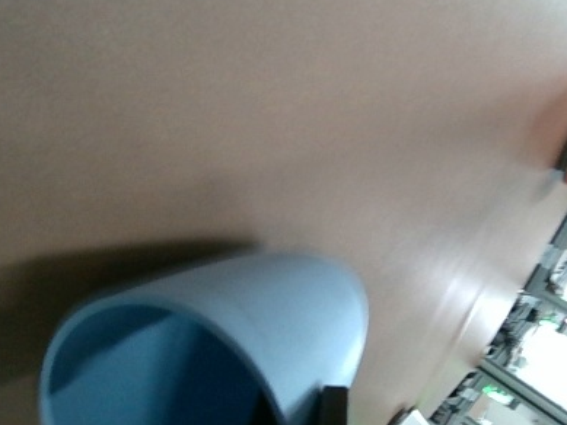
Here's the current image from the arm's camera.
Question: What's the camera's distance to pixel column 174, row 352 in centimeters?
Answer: 19.3

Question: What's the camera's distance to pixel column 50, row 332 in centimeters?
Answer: 16.4

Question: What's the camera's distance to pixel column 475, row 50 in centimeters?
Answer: 31.0

